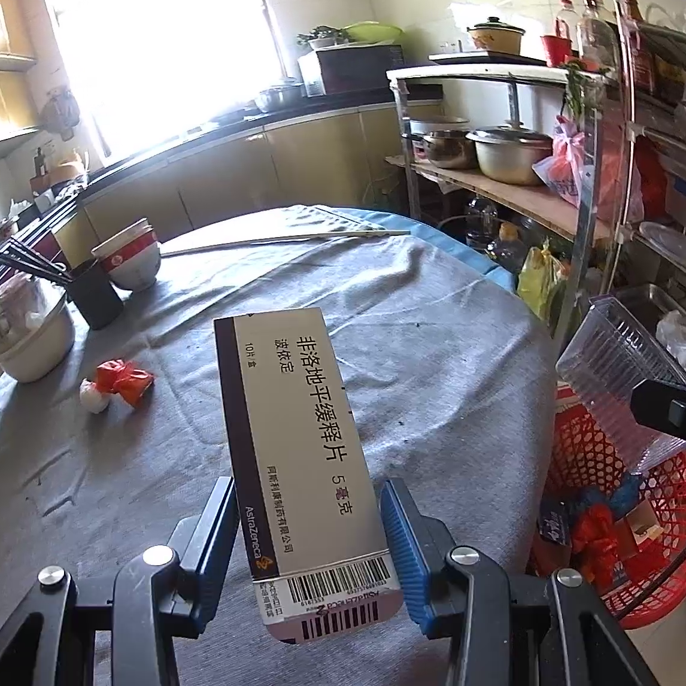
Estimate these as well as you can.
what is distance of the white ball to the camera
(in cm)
~36.8 centimeters

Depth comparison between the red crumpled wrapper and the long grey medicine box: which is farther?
The red crumpled wrapper

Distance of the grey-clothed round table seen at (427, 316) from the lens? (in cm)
~37.4 centimeters

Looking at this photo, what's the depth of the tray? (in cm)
~11.4 centimeters

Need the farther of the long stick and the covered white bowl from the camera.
The long stick

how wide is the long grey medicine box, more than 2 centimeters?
Yes

